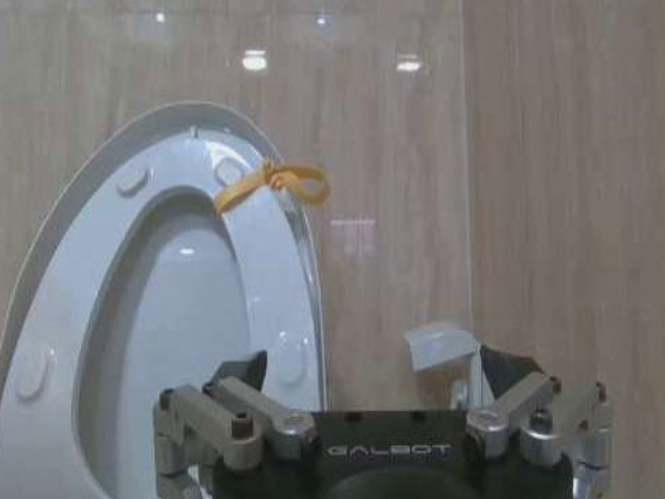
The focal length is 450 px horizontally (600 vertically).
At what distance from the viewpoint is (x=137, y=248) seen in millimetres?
616

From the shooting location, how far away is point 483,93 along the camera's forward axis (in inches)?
32.58

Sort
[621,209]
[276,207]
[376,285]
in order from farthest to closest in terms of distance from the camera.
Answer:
[376,285] → [276,207] → [621,209]

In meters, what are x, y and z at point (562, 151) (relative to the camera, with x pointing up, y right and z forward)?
(0.093, 0.291, 0.543)

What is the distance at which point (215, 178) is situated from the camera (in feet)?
1.972

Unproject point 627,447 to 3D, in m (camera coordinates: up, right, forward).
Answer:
(-0.148, 0.294, 0.431)

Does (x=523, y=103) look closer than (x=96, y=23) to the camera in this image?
Yes

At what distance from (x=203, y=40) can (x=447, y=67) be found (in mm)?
516

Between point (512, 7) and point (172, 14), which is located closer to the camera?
point (512, 7)

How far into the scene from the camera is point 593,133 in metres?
0.481

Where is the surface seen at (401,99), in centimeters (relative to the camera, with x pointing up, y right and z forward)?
(24.0, 14.8, 94.0)

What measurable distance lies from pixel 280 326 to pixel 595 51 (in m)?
0.430

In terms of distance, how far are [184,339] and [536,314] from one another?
486mm

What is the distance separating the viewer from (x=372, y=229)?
0.925 m

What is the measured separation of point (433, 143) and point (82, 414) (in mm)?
713

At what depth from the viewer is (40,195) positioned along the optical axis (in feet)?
2.983

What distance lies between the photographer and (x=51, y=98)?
91.9 cm

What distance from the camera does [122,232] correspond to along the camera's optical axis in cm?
59.9

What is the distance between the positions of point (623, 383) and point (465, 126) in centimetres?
58.1

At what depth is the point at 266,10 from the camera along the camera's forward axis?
3.075ft

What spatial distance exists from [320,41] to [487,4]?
342 millimetres

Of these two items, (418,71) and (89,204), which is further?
(418,71)

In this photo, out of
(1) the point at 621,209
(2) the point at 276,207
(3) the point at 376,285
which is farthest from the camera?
(3) the point at 376,285
